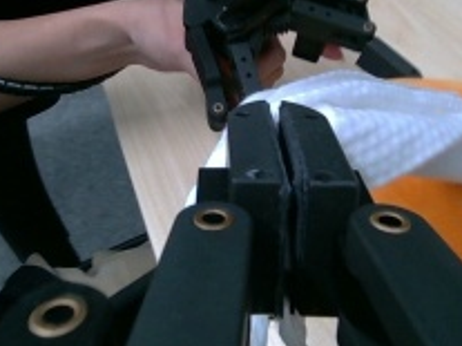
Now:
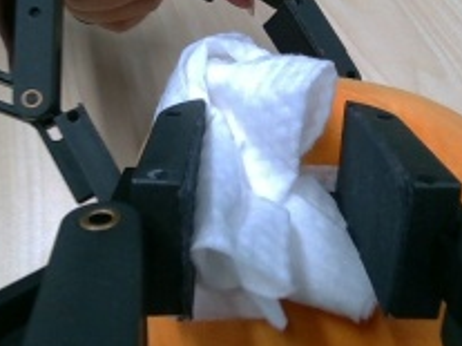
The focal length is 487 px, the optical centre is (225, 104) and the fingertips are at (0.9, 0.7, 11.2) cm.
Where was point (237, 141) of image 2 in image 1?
[344, 138]
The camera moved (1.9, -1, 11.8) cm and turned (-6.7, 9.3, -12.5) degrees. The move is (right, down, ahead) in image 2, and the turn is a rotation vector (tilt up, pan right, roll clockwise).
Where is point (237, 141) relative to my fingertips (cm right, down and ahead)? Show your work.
In image 1: (344, 138)
Lens distortion: small
Without the rotation = (344, 138) rotated by (6.7, -9.3, 12.5) degrees = (259, 97)
Shift in y = 97 − 141 = -44 px
Pixels from centre = 97 − 104 = -7 px
Depth = (focal length × move down − pixels from centre × move ahead) ÷ shift = (487 × (-1) − (-7) × 11.8) ÷ (-44) = (-487 − (-82.6)) ÷ (-44) = -404.4 ÷ (-44) = 9.2 cm
Right of the camera = (x − centre x) × depth ÷ focal length = (237 − 225) × 9.2 ÷ 487 = 0.2 cm
Down from the camera = (y − centre y) × depth ÷ focal length = (141 − 104) × 9.2 ÷ 487 = 0.7 cm
Offset = (right, down, depth) − fingertips = (0.2, 0.7, 9.2) − (0.9, 0.7, 11.2) = (-0.7, 0.0, -2.0) cm
Between the fingers? yes
